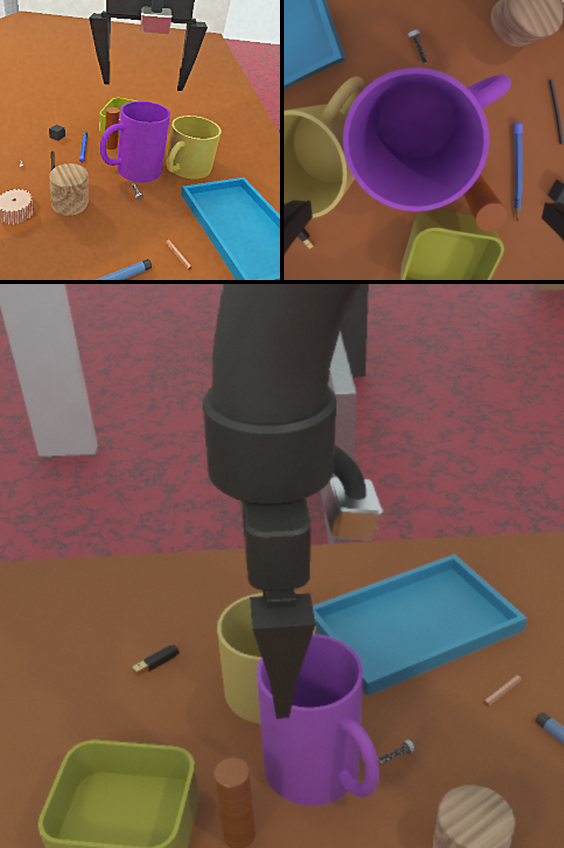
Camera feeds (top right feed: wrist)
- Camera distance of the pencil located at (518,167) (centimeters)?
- Approximately 24.3 centimeters
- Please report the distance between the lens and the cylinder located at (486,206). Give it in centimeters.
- Approximately 17.6 centimeters
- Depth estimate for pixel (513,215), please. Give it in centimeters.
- Approximately 26.3 centimeters
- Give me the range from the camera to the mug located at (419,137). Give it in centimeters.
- Approximately 23.9 centimeters
